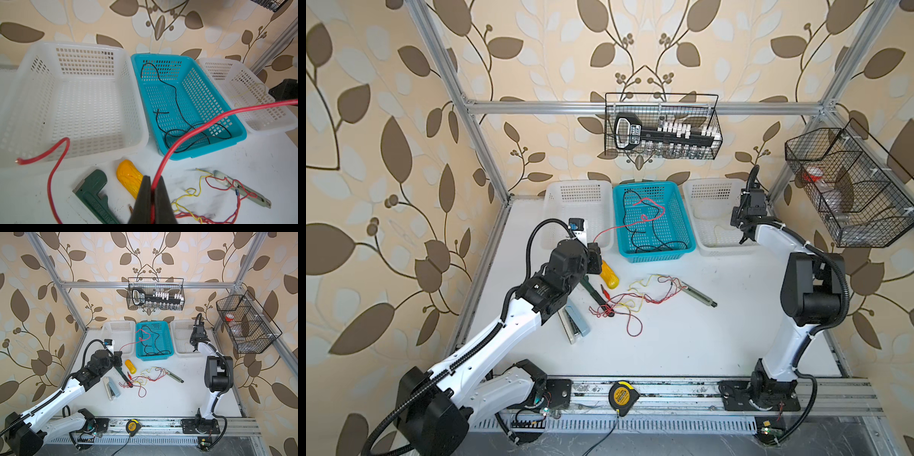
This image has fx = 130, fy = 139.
which one closer to camera, the point at column 240, row 127 or the point at column 64, row 83?
(1) the point at column 240, row 127
(2) the point at column 64, row 83
(1) the point at column 240, row 127
What's the z-distance of the point at column 167, row 66 from the camera?
(1) 0.27m
(2) 0.15m
(3) 0.49m
(4) 0.08m
(3) 0.49m
Give me the depth of the point at column 179, row 26.
(1) 0.15m
(2) 0.08m
(3) 0.26m
(4) 0.45m
(4) 0.45m
How far does the point at column 39, row 95 lie from the point of view of this shot?
(1) 0.32m
(2) 0.16m
(1) 0.32m
Tell me the distance from the viewpoint to the point at column 266, row 12.
(1) 0.77m
(2) 0.47m
(3) 1.26m
(4) 0.28m
(2) 0.47m
From the viewpoint of this shot, is the point at column 201, row 105 under 0.2m away?
(1) Yes
(2) No
(2) No
Straight-line distance, the point at column 240, row 127 to the point at column 167, row 66?
(1) 0.32m
(2) 0.68m
(1) 0.32m
